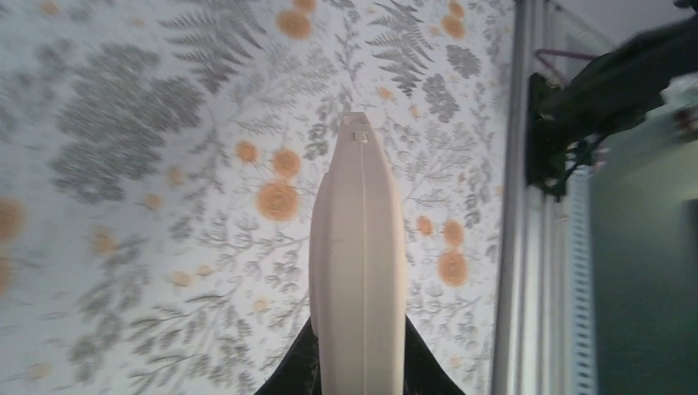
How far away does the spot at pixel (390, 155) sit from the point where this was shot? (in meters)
Approx. 0.406 meters.

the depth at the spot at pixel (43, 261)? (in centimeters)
Approx. 25.4 centimeters.

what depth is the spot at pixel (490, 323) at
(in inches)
Approx. 15.4 inches.

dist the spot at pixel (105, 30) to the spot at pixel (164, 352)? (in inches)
Approx. 11.3 inches.

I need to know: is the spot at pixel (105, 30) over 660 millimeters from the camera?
No.

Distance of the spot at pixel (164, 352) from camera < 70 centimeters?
Yes.

